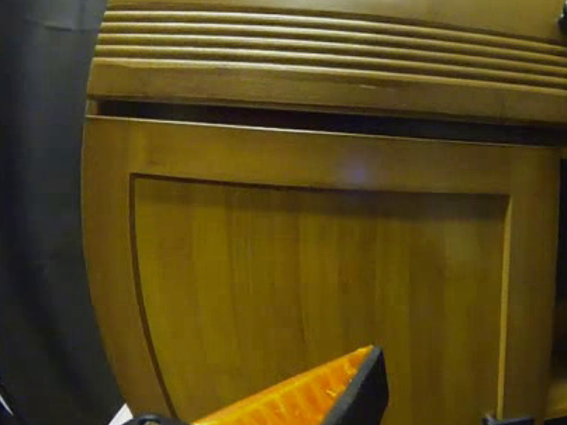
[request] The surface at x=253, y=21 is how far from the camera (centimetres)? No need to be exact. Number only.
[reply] 21
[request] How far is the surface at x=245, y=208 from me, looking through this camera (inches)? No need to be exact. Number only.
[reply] 9
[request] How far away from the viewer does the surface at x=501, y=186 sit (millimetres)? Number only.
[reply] 216
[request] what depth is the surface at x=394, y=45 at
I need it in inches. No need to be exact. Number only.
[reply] 8
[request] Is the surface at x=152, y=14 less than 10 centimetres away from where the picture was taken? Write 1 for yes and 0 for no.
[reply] 0
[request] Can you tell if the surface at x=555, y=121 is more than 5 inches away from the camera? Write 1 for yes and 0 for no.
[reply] 1
